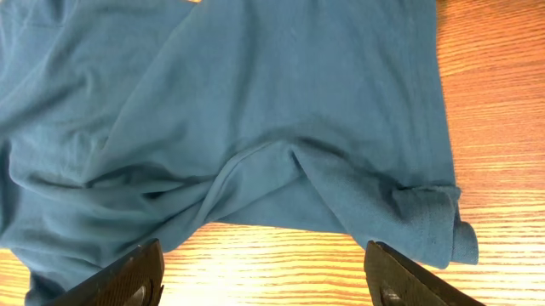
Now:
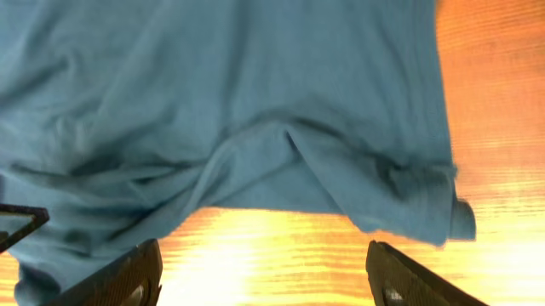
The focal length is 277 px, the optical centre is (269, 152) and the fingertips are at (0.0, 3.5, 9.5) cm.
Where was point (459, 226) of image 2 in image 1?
[461, 248]
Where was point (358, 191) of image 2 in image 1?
[361, 211]
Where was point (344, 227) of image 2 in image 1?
[348, 246]
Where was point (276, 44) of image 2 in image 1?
[283, 68]
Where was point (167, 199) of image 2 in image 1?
[176, 213]
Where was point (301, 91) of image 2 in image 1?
[306, 112]
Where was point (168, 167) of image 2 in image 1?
[177, 183]
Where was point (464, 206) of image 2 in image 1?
[466, 227]
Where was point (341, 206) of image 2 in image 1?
[344, 226]
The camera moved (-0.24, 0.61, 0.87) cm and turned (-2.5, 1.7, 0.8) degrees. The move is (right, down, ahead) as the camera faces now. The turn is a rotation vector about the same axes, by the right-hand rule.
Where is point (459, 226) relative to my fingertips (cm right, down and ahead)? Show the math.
In image 1: (461, 248)
Lens distortion: small
Without the rotation = (461, 248) rotated by (2.5, -1.7, -0.8) degrees = (448, 230)
Disparity in x = 448 - 459 = -11 px
Pixels from centre = 448 - 269 = 179 px
Depth = (focal length * move right - pixels from centre * move ahead) / disparity = (277 * (-0.24) - 179 * 0.87) / (-11) = (-66.48 - 155.73) / (-11) = -222.21 / (-11) = 20.2 cm
Right of the camera: about 14.0 cm
Down from the camera: about 5.5 cm
Offset = (right, down, depth) - fingertips = (14.0, 5.5, 20.2) - (0.0, 3.5, 9.5) = (14.0, 2.0, 10.7) cm
Between the fingers? no
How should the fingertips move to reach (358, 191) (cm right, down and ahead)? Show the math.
In image 1: (361, 211)
Lens distortion: small
Without the rotation = (361, 211) rotated by (2.5, -1.7, -0.8) degrees = (352, 197)
Disparity in x = 352 - 358 = -6 px, too small to triangulate
Depth by eye: about 23.4 cm
Right of the camera = (x - centre x) * depth / focal length = (358 - 269) * 23.4 / 277 = 7.5 cm
Down from the camera = (y - centre y) * depth / focal length = (191 - 152) * 23.4 / 277 = 3.3 cm
Offset = (right, down, depth) - fingertips = (7.5, 3.3, 23.4) - (0.0, 3.5, 9.5) = (7.5, -0.2, 13.9) cm
Between the fingers? no
